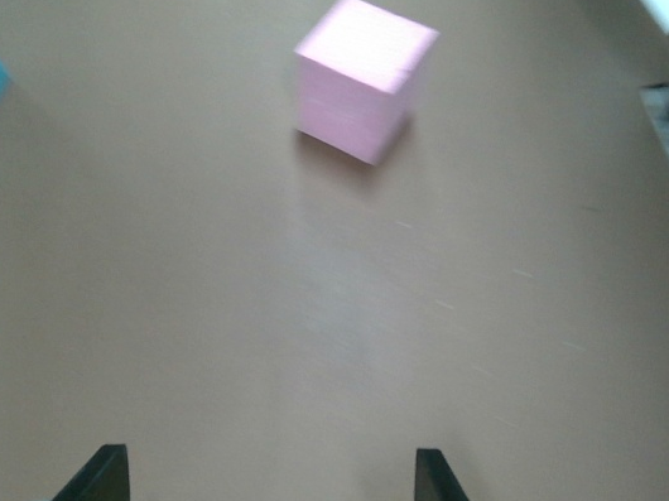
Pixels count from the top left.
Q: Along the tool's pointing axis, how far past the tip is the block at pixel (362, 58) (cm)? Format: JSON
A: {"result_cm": 13.1}
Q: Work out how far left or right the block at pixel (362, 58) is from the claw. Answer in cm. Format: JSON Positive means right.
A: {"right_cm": 4.3}
